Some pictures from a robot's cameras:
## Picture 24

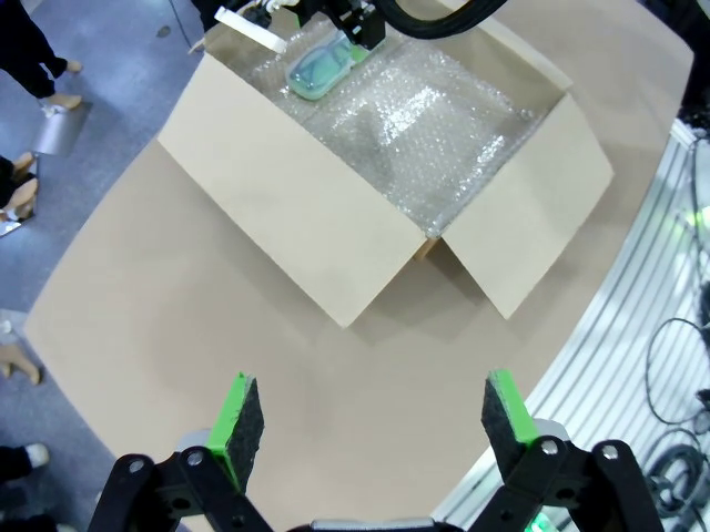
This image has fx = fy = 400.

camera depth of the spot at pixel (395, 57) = 50.6 cm
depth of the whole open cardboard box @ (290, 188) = 39.9 cm
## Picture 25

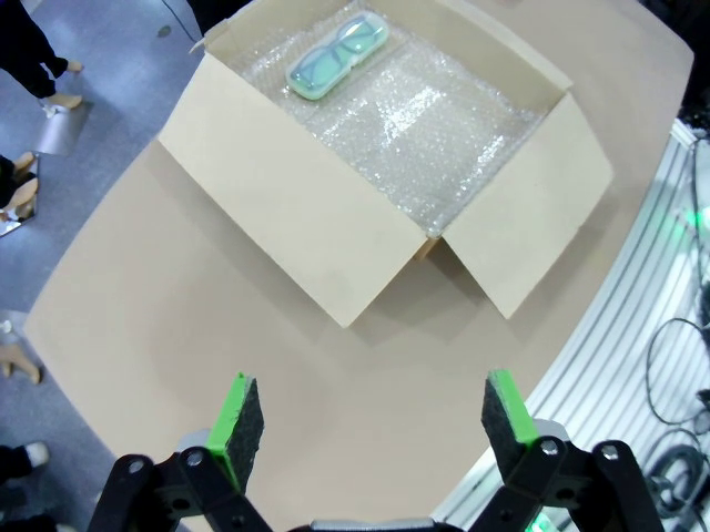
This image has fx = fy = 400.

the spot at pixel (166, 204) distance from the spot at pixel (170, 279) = 10.1 cm
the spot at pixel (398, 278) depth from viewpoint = 46.1 cm
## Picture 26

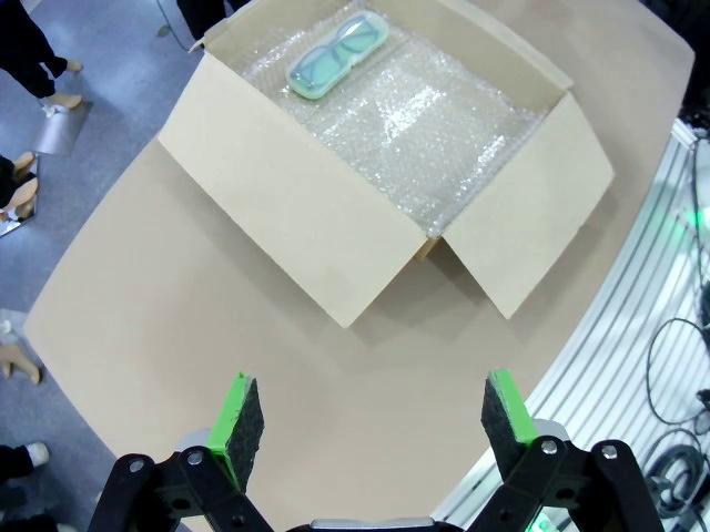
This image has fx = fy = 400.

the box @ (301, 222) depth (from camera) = 40.0 cm
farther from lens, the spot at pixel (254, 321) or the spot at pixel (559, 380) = the spot at pixel (559, 380)
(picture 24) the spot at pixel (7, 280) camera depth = 141.0 cm
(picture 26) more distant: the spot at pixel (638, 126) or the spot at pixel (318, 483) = the spot at pixel (638, 126)
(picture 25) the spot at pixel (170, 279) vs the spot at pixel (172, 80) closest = the spot at pixel (170, 279)
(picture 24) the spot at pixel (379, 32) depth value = 41.3 cm
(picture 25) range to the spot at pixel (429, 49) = 50.2 cm
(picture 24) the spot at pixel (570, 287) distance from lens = 45.3 cm
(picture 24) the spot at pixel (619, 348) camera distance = 57.1 cm
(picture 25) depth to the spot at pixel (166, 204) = 48.5 cm
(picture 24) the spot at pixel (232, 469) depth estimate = 9.8 cm
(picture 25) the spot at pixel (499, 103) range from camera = 49.0 cm
